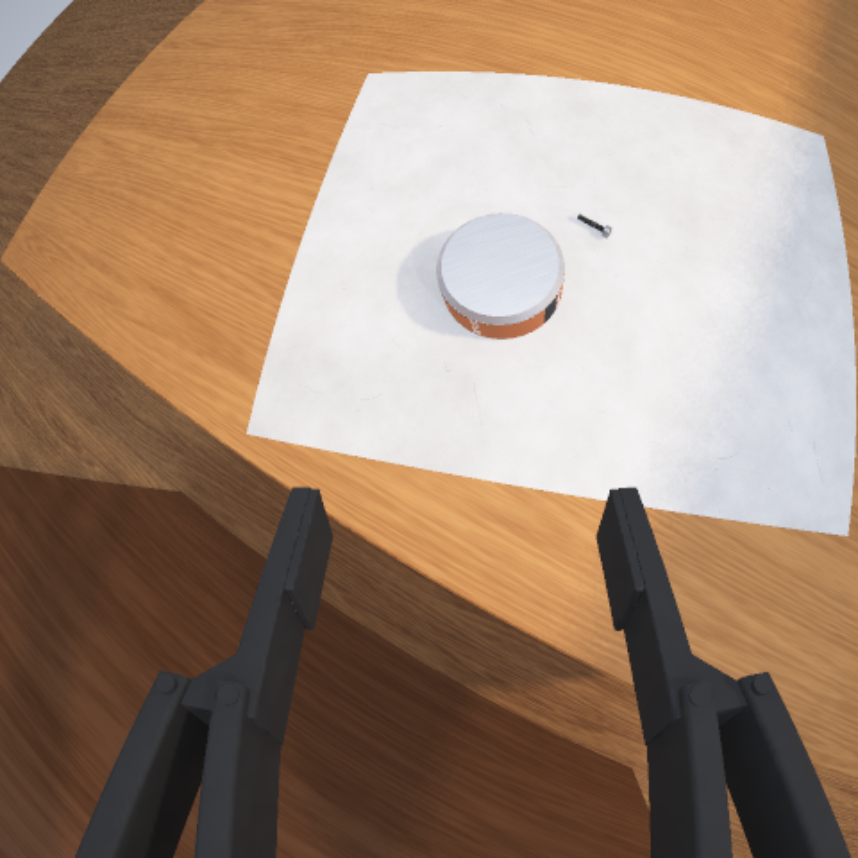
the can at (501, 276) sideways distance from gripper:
Right 0.024 m.
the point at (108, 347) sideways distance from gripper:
Left 0.337 m.
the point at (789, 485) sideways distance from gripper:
Right 0.225 m.
